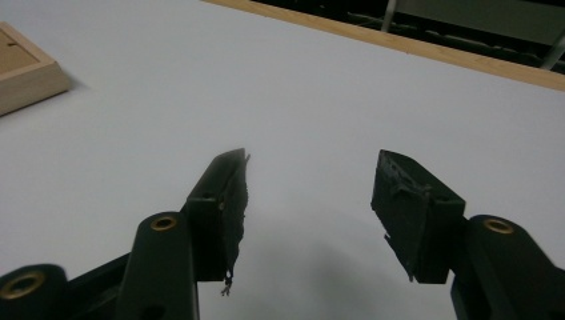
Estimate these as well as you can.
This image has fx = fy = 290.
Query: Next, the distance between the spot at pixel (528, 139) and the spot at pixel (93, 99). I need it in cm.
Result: about 38.8 centimetres
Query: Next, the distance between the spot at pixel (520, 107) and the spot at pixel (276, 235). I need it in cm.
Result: about 28.0 centimetres
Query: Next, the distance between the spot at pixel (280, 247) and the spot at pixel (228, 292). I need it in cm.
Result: about 3.8 centimetres
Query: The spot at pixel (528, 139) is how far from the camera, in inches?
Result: about 9.9 inches
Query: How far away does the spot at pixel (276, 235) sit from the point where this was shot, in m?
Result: about 0.176 metres
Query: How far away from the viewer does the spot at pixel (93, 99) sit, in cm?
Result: about 26.2 centimetres
